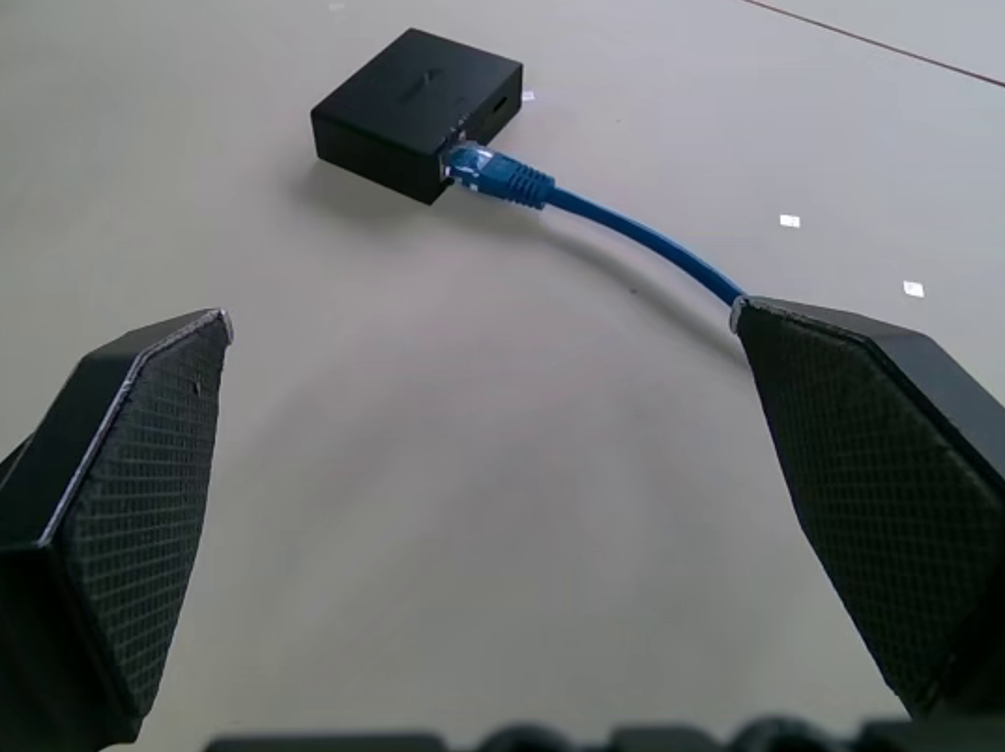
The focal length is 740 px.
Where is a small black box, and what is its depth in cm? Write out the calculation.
Location: (429, 92)
Endpoints: (356, 173), (475, 48)
Span in the image = sqrt((475 - 356)^2 + (173 - 48)^2) = 173 px
Real span ≈ 5.8 cm
Distance = focal length * real span / span in the image = 740 * 5.8 / 173 = 24.8 cm
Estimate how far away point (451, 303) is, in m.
0.203
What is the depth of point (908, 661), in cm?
6.8
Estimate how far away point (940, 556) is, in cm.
6.3
